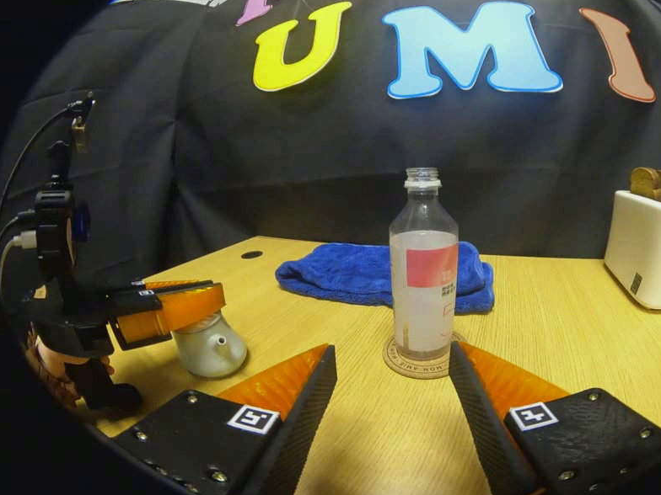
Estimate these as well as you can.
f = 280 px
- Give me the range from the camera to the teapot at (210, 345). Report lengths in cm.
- 22 centimetres.
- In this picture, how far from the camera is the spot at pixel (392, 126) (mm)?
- 472 millimetres.
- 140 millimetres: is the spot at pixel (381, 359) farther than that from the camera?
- Yes.
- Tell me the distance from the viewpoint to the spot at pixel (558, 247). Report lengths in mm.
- 361 millimetres.
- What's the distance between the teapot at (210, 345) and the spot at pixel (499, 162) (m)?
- 0.52 metres.
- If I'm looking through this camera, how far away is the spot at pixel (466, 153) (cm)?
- 41 centimetres.
